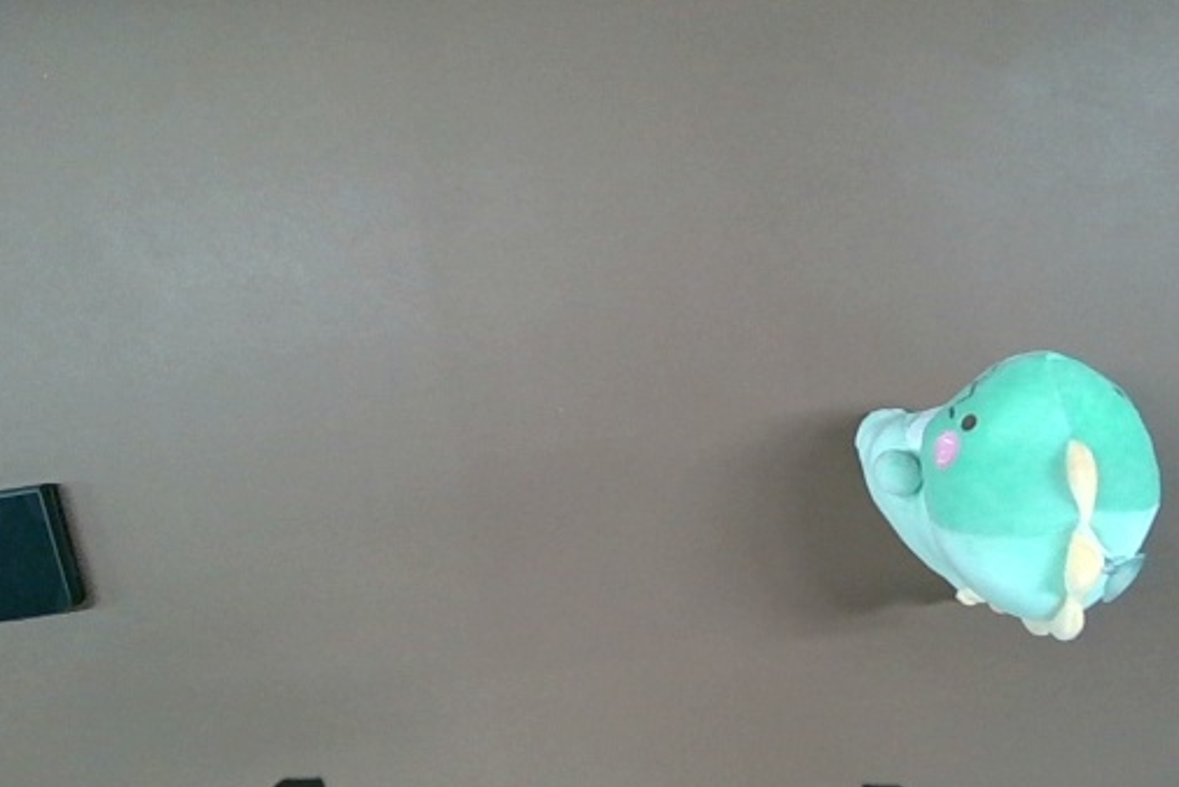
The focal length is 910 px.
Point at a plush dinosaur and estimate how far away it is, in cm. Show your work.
Pixel: (1021, 486)
Edge pixels: (952, 400), (1126, 587)
Apparent span = √((1126 - 952)² + (587 - 400)²) = 255 px
Actual span ≈ 11.1 cm
Depth = focal length · actual span / apparent span = 910 · 11.1 / 255 = 39.6 cm
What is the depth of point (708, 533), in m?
0.58
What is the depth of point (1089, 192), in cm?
53.9
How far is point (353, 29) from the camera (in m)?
0.54
